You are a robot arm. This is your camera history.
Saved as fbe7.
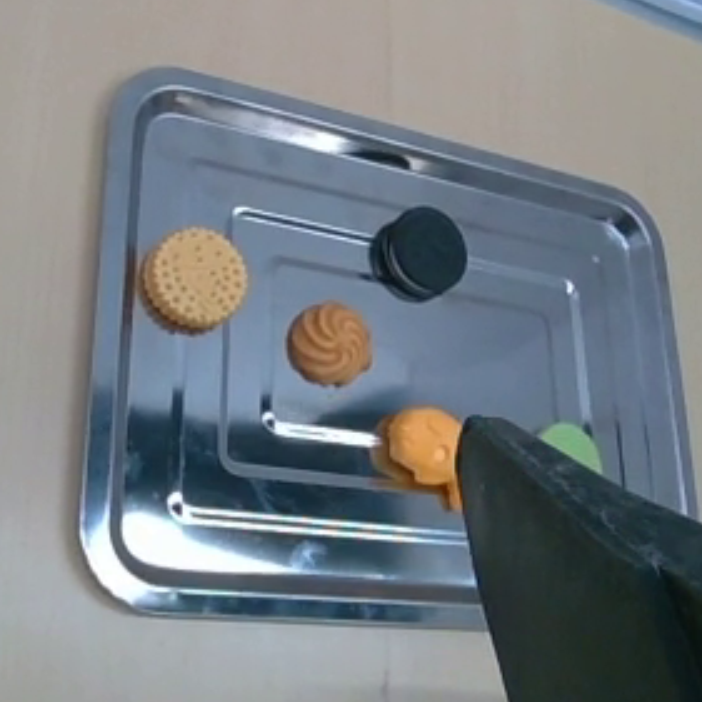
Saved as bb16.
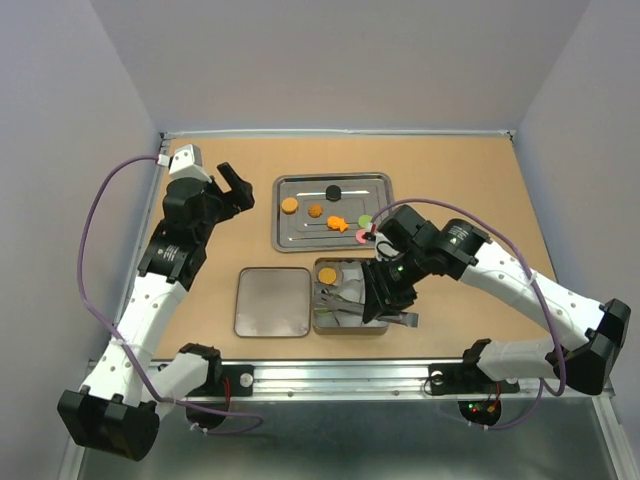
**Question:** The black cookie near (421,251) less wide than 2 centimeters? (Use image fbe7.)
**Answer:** No.

